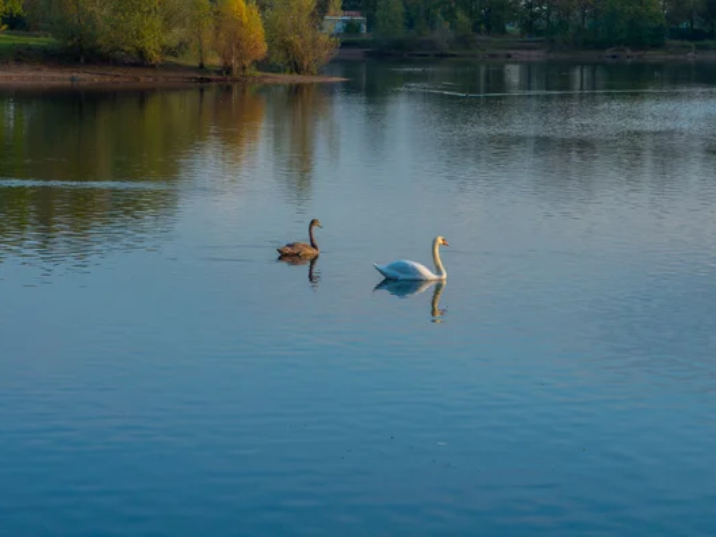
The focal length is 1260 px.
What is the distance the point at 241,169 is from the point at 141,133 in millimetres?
14405

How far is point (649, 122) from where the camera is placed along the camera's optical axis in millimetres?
71012

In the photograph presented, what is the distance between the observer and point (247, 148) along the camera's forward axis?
183 ft

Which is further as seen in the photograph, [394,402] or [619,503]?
[394,402]

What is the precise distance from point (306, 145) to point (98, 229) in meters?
22.9

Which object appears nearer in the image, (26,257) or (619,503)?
(619,503)

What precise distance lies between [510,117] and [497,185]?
30278 mm

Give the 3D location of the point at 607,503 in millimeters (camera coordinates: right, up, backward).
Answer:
(3269, -3092, -16540)

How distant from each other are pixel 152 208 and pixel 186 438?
20797mm

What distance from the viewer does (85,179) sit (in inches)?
1782

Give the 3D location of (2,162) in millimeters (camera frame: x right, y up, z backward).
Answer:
(-13974, 4145, -49630)

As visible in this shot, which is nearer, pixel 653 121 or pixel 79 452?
pixel 79 452

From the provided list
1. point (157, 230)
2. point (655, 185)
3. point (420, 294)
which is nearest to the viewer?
point (420, 294)

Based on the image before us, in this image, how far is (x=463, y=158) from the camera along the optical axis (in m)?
52.1

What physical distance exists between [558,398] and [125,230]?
17.9 m

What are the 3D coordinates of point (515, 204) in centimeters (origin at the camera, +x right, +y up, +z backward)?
(497, 201, -3990)

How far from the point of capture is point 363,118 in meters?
71.6

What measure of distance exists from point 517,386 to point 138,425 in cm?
641

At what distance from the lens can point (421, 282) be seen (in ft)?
95.9

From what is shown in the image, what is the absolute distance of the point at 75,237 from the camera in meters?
34.3

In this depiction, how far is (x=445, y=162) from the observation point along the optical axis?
167ft

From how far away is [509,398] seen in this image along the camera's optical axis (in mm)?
20764

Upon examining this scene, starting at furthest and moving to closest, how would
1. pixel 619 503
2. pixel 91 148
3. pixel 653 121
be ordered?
pixel 653 121, pixel 91 148, pixel 619 503
